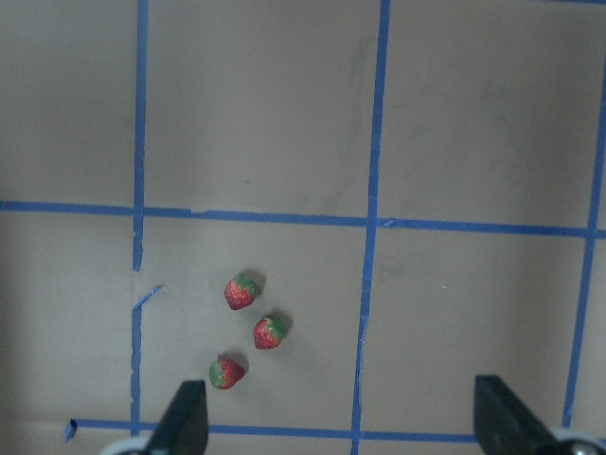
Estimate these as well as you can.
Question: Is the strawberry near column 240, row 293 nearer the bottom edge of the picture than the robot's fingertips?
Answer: no

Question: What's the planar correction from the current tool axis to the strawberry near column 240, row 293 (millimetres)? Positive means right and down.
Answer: [-78, 35]

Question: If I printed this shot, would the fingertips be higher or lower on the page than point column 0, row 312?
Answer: lower

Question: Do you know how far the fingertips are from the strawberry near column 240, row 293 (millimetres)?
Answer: 288

